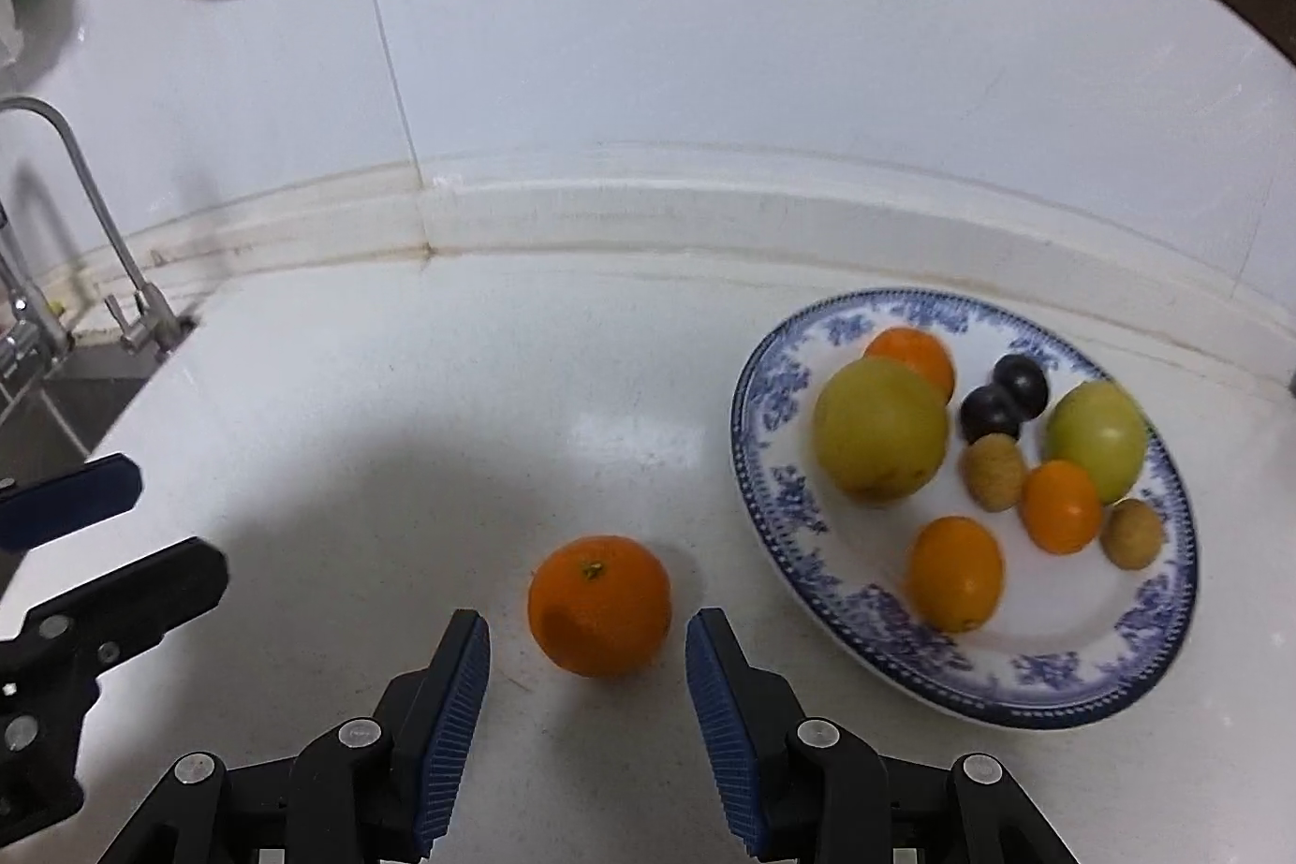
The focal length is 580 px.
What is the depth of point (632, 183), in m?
0.291
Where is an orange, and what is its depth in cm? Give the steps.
Position in the image: (602, 595)
Edge pixels: (528, 606), (670, 606)
Span in pixels = 670 - 528 = 142 px
Real span ~ 3.8 cm
Depth = focal length * real span / span in pixels = 580 * 3.8 / 142 = 15.5 cm
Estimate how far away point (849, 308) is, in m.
0.246
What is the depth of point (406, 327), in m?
0.295
